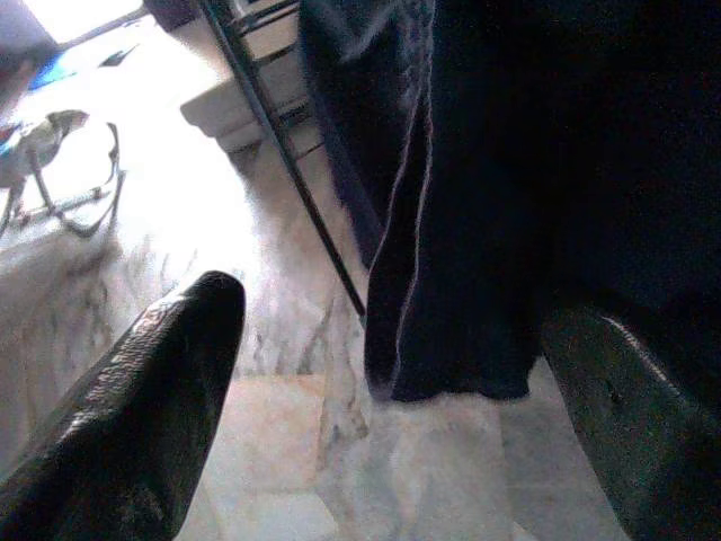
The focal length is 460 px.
| camera-to-spot at pixel (x=685, y=131) distance | 80 millimeters |
| the spot at pixel (x=260, y=236) range from camera | 1114 millimeters |
| viewer distance to the spot at pixel (x=331, y=269) | 989 millimeters |
| range delta the spot at pixel (x=183, y=103) minus the spot at pixel (x=646, y=357) | 1129 millimeters |
| estimated depth of the spot at pixel (x=668, y=479) | 61 millimeters |
